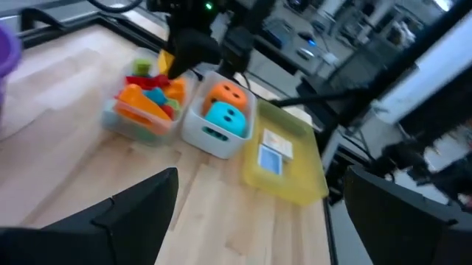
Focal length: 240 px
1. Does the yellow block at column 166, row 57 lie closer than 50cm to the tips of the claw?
yes
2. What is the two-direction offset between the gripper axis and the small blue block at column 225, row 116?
The sideways and vertical offset from the gripper's axis to the small blue block at column 225, row 116 is 3.8cm to the left and 7.8cm down.
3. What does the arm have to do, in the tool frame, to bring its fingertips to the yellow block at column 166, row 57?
Using the gripper's own axes, the move from the fingertips to the yellow block at column 166, row 57 is 14.0cm to the left, 4.0cm up and 35.1cm forward.
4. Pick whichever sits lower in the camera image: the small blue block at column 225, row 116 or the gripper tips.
In the camera image, the gripper tips appear lower than the small blue block at column 225, row 116.
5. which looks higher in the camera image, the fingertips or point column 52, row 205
The fingertips are higher in the camera image.
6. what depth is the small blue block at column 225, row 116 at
Somewhere near 49.2cm.
